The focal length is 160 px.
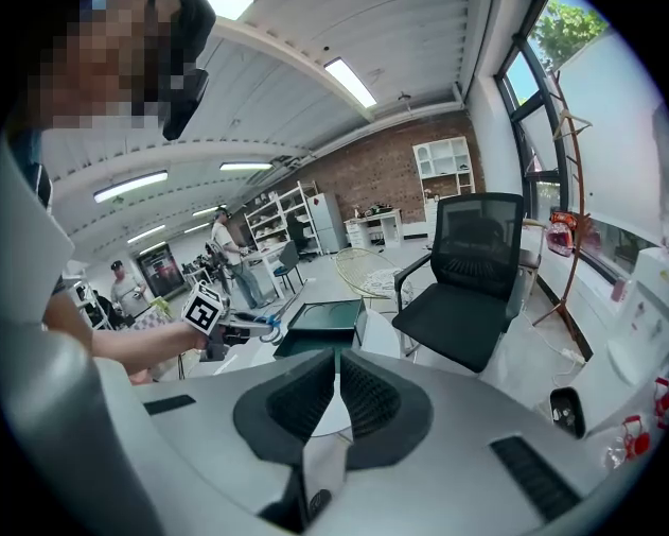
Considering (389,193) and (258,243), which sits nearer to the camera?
(389,193)

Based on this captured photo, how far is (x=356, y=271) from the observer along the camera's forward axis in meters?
3.211

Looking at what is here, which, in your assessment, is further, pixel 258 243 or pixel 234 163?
pixel 258 243

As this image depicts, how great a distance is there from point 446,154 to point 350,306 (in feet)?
13.635

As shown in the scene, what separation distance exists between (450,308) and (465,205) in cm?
61.1

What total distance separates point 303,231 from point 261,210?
213.1 cm

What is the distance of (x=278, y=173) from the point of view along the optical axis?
188.97 inches

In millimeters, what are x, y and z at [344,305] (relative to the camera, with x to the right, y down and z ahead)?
(35, 135, 573)

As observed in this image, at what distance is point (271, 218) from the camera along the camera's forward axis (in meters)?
5.389

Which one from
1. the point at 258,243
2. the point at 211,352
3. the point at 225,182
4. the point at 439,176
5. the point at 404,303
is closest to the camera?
the point at 211,352

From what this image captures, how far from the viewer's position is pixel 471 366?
1.508ft

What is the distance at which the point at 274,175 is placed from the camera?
190.44 inches

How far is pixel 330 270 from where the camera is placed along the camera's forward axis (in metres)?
3.712

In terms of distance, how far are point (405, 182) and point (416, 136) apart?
118.0 centimetres

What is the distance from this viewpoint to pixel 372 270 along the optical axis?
10.036ft

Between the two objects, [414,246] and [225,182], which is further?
[225,182]

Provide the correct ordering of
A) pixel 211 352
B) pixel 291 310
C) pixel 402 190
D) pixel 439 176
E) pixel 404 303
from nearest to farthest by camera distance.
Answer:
1. pixel 211 352
2. pixel 404 303
3. pixel 291 310
4. pixel 439 176
5. pixel 402 190

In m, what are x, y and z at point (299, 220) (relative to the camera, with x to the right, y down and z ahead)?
(-1.121, -1.530, 4.952)

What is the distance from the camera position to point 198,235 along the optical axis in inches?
220.59

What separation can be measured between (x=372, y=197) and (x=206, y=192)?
5.478 m

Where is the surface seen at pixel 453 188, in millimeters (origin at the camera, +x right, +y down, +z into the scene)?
(2775, -1872, 3014)

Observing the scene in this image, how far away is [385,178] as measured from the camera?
384.8 cm

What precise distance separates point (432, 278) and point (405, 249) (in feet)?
4.952
